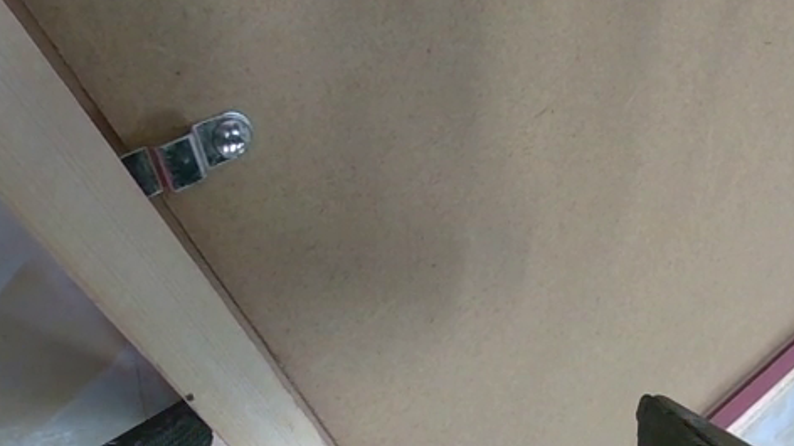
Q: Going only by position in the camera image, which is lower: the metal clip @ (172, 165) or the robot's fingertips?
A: In the camera image, the robot's fingertips appear lower than the metal clip @ (172, 165).
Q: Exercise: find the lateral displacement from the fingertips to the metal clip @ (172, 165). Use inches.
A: About 1.6 inches to the left, I think.
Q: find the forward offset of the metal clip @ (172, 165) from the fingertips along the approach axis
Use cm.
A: Roughly 1.2 centimetres ahead of the tips.
